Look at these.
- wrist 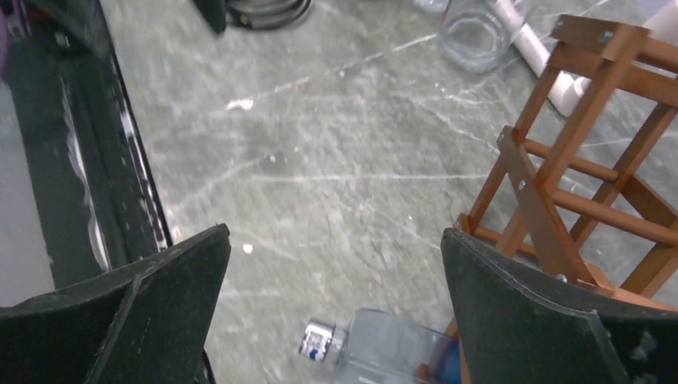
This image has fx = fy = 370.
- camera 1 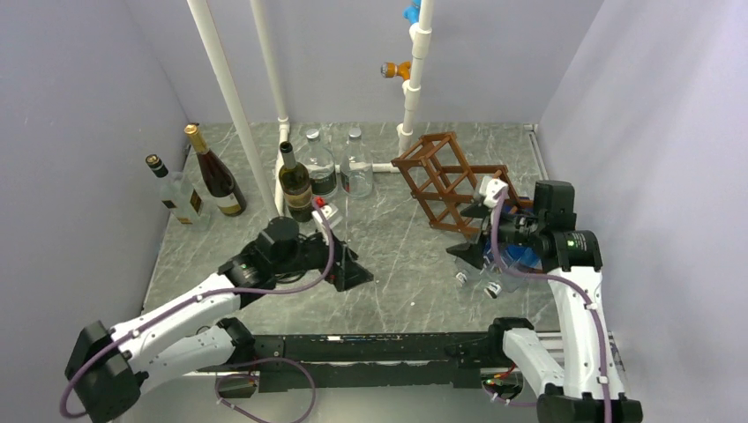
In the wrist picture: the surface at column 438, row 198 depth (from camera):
419 mm
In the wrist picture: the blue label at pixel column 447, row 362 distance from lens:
294 mm
